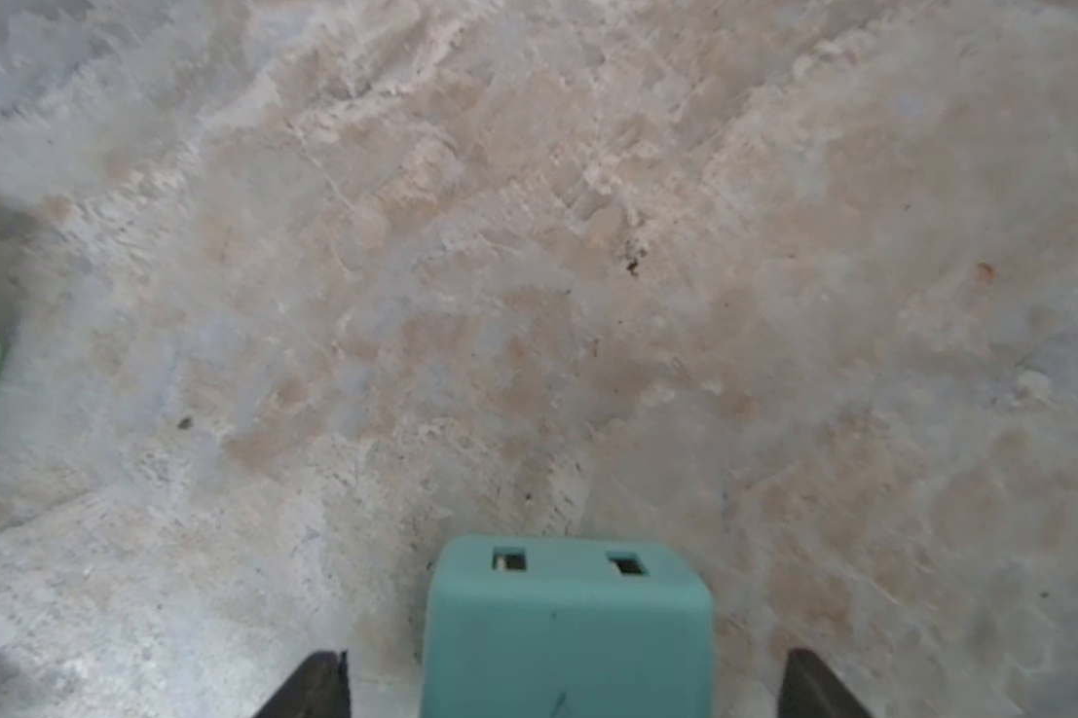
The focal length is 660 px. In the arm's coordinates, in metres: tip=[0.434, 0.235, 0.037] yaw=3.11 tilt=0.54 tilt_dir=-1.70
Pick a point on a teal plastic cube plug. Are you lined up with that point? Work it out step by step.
Teal plastic cube plug: pixel (559, 688)
Where the gripper would land: (538, 691)
Error right in the image ~ 0.002 m
Error up in the image ~ 0.004 m
Image right, in the arm's axes = (cos(yaw), sin(yaw)) = (cos(3.11), sin(3.11)) = (-1.000, 0.032)
Image up, in the arm's axes = (-sin(yaw), cos(yaw)) = (-0.032, -1.000)
Move = error right * image right + error up * image up = 0.002 * (-1.000, 0.032) + 0.004 * (-0.032, -1.000) = (-0.002, -0.004) m
Goal = tip + move = (0.434, 0.235) + (-0.002, -0.004) = (0.432, 0.231) m
Distance to move = sqrt((-0.002)**2 + (-0.004)**2) = 0.004 m
Lined up (within 0.02 m)? 0.004 < 0.02, so yes
